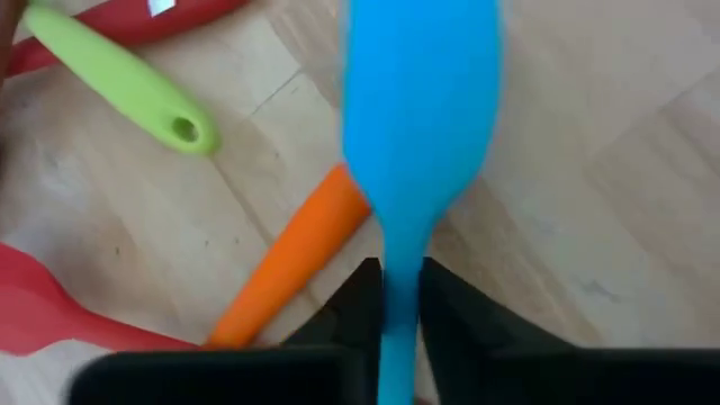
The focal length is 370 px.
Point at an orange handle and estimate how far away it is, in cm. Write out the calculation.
Pixel: (295, 250)
Opposite edges: (268, 250), (307, 283)
Size in pixels = sqrt((307 - 268)^2 + (283 - 250)^2) = 51 px
Physical size: about 1.6 cm
Distance from the camera = focal length * physical size / size in pixels = 370 * 1.6 / 51 = 11.6 cm
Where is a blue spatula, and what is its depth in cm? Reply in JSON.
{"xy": [419, 124], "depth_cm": 8.5}
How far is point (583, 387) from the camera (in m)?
0.036
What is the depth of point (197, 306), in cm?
12.8
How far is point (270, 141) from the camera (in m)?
0.123
